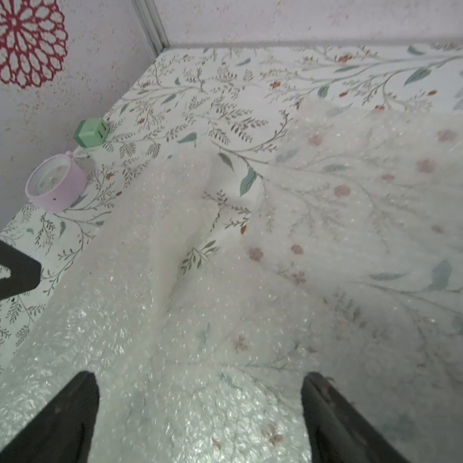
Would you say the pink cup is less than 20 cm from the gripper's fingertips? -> No
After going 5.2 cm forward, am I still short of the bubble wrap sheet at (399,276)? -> Yes
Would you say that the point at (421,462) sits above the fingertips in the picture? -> No
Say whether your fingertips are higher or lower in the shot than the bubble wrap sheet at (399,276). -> Lower
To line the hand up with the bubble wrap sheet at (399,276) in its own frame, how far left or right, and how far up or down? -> Right by 15.9 cm, then down by 3.5 cm
